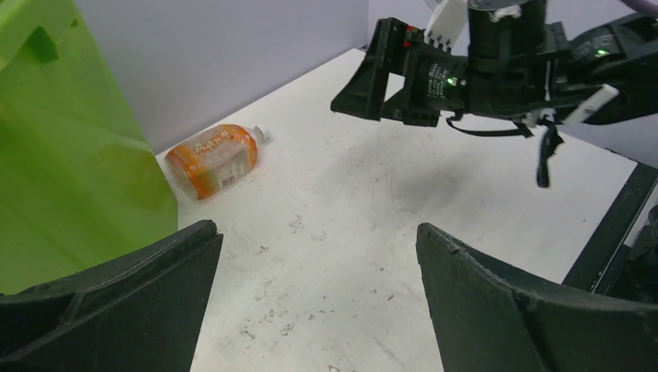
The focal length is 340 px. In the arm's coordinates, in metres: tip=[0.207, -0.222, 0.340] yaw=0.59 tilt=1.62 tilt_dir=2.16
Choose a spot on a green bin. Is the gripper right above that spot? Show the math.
Green bin: pixel (88, 201)
Spot straight below the gripper: below the image
Error right in the image: about -0.227 m
Error up in the image: about 0.112 m
Image right, in the arm's axes = (cos(yaw), sin(yaw)) = (cos(0.59), sin(0.59)) = (0.831, 0.556)
Image up, in the arm's axes = (-sin(yaw), cos(yaw)) = (-0.556, 0.831)
Move = error right * image right + error up * image up = -0.227 * (0.831, 0.556) + 0.112 * (-0.556, 0.831) = (-0.251, -0.033) m
New position = tip + move = (0.207, -0.222) + (-0.251, -0.033) = (-0.044, -0.255) m
Distance to move = sqrt((-0.251)^2 + (-0.033)^2) = 0.253 m
Lined up (within 0.02 m)? 0.253 >= 0.02, so no
